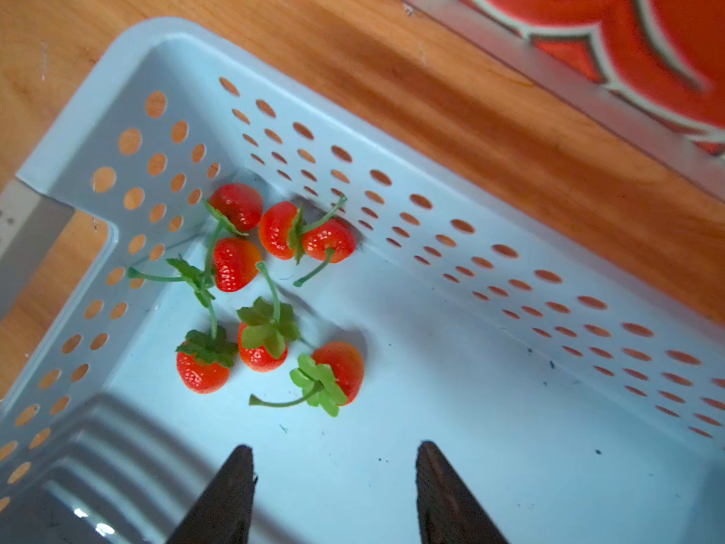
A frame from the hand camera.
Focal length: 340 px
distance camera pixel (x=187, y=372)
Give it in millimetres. Somewhere near 147 millimetres.
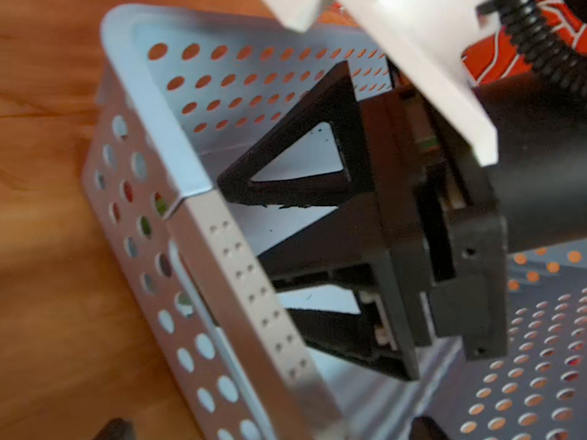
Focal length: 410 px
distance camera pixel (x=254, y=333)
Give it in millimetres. Somewhere near 99 millimetres.
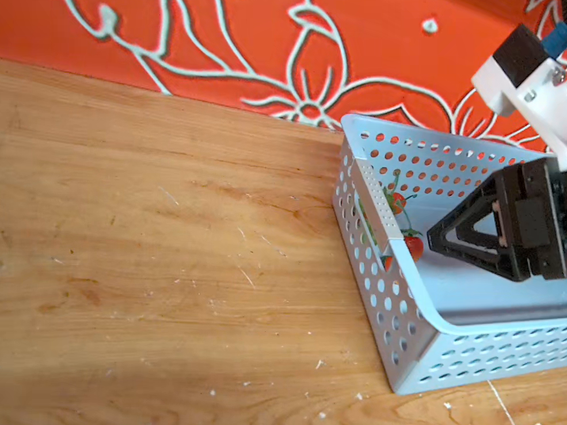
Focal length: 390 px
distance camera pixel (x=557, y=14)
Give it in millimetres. Somewhere near 431 millimetres.
